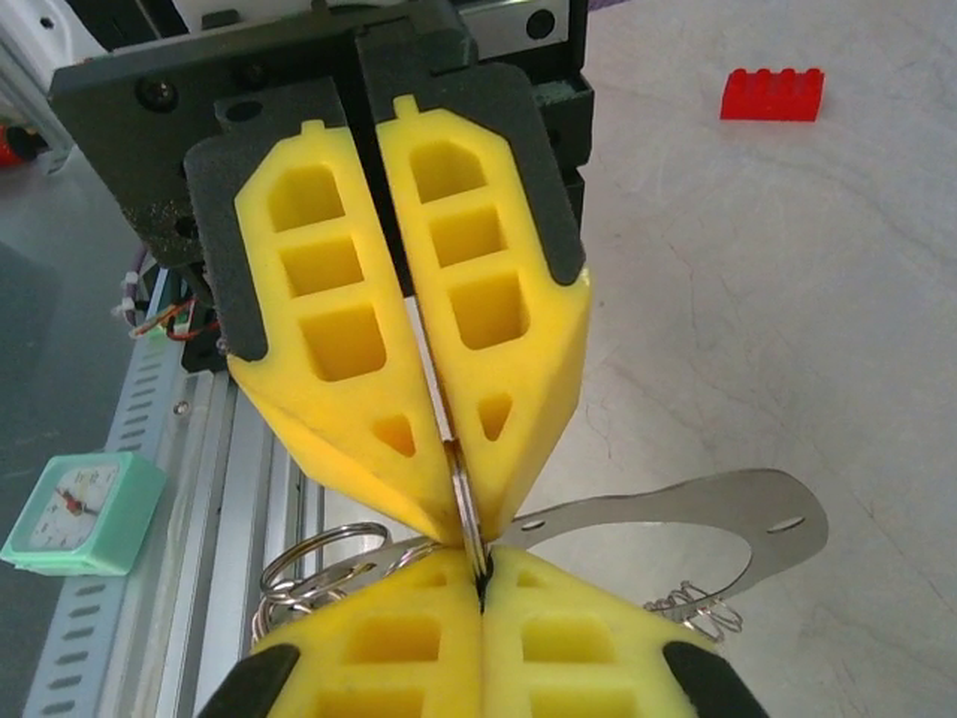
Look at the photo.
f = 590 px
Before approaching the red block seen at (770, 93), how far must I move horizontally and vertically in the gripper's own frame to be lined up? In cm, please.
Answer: Right 20.9 cm, up 6.0 cm
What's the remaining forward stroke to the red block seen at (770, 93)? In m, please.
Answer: ~0.387 m
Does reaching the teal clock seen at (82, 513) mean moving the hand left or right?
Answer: Left
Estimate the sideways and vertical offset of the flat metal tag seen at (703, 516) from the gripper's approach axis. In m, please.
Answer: Right 0.105 m, down 0.111 m
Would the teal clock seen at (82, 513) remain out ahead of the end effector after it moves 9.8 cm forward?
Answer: Yes
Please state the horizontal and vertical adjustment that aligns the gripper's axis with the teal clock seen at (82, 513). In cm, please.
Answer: Left 21.0 cm, down 13.8 cm
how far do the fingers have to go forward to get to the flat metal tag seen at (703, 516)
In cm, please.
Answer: ~14.3 cm
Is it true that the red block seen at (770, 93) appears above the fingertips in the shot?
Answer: Yes
